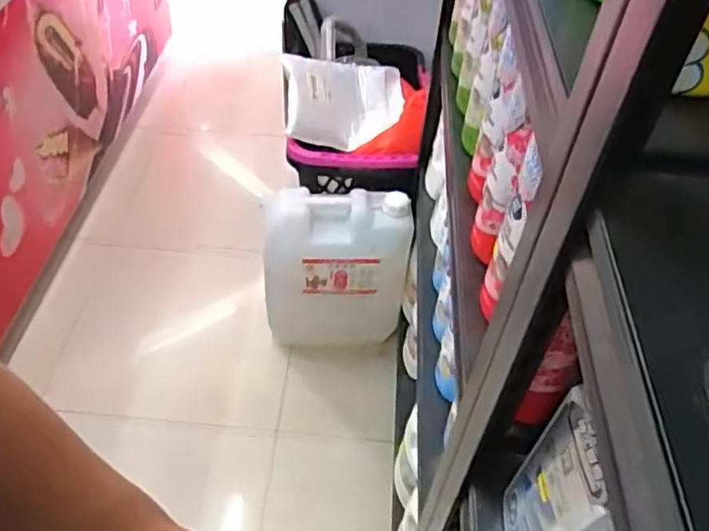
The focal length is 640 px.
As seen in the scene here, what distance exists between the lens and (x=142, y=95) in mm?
2497

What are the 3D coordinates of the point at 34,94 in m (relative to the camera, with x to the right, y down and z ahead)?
(-0.894, -0.479, 1.761)

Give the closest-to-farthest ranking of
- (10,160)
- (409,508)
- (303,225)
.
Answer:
(409,508) → (303,225) → (10,160)

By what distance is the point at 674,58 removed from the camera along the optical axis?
1.071ft

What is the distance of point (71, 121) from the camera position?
1.976m

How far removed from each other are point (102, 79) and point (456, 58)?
1456mm

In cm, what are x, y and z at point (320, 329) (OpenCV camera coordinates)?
(-9.0, 17.1, 170.6)

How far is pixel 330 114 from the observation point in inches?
63.49

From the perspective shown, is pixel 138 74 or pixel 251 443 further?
pixel 138 74

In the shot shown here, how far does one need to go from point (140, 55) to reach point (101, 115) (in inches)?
24.10

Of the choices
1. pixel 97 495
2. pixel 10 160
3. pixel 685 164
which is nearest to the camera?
pixel 685 164

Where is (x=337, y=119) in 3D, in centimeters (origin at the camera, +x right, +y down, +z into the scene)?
(-4.3, -36.9, 161.0)

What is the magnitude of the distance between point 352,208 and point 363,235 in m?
0.069

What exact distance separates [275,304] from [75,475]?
1.208 m

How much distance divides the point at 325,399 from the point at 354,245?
16.94 inches

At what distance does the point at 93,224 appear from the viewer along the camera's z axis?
203.5cm

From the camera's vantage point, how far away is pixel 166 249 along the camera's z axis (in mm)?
2057

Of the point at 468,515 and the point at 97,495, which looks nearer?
the point at 97,495

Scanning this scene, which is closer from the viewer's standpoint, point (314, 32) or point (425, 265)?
point (425, 265)

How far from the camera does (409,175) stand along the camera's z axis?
154.0 cm

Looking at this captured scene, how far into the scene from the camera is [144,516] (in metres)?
0.448

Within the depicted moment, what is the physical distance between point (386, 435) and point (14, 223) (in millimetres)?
1163

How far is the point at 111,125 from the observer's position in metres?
2.151
